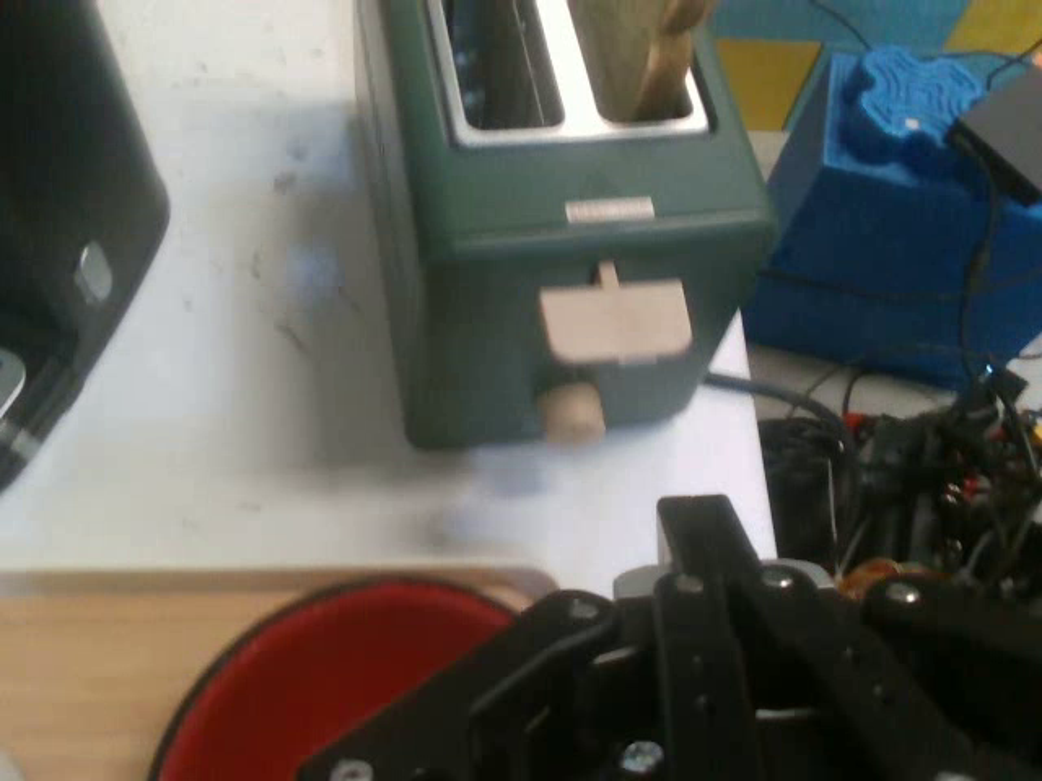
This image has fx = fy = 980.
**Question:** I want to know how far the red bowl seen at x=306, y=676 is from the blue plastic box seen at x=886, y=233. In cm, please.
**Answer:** I get 78.6 centimetres.

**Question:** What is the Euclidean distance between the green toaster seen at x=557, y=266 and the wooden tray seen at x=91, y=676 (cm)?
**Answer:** Roughly 24.3 centimetres.

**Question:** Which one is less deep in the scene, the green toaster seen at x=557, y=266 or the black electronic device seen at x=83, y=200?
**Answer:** Closer: the green toaster

